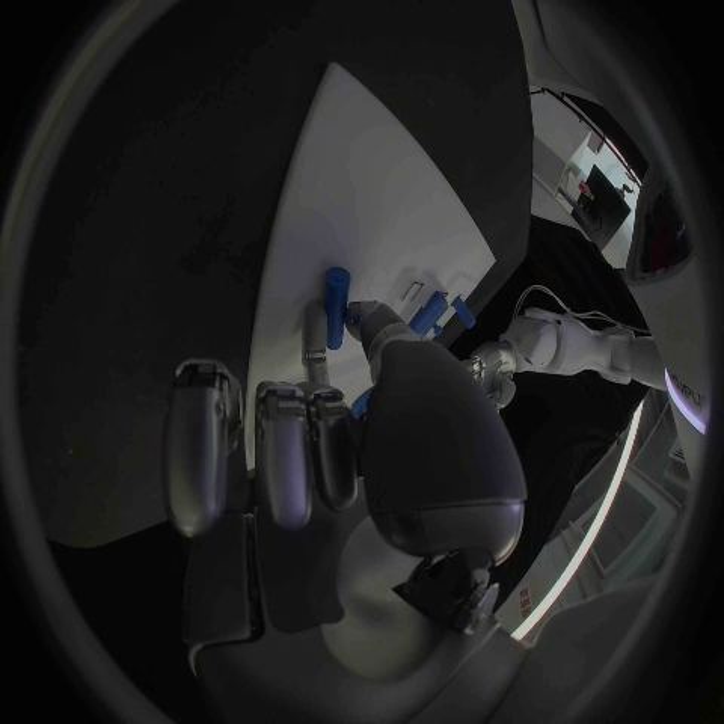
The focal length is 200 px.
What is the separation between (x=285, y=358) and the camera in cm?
15.3

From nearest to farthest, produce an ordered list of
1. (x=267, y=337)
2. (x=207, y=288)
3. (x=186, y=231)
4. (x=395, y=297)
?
(x=186, y=231) < (x=207, y=288) < (x=267, y=337) < (x=395, y=297)

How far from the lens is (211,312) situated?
0.094 metres

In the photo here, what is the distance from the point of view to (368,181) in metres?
0.090

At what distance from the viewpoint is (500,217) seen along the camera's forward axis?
0.697 feet

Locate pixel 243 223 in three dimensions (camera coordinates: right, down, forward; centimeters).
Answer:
(-5.0, -4.9, 7.5)

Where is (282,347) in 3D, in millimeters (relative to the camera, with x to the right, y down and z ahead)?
(-53, -8, 142)

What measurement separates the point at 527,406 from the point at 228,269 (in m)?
1.141

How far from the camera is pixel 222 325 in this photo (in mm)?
104

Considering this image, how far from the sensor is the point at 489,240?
0.242 m

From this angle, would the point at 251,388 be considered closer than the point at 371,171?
No

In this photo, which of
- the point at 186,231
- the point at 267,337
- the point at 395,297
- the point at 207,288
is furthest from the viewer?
the point at 395,297

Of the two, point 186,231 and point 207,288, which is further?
point 207,288

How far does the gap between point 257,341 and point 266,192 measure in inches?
3.00

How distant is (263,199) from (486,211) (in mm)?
233

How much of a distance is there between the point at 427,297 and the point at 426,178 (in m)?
0.129

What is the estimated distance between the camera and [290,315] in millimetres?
127

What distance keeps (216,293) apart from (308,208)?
0.058m

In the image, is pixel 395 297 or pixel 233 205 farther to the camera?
pixel 395 297

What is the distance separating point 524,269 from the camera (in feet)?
2.804

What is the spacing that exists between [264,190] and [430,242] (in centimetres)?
14.0

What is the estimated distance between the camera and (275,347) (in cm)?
13.8

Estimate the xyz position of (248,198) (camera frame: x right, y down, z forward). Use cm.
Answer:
(-4.5, -5.5, 6.8)
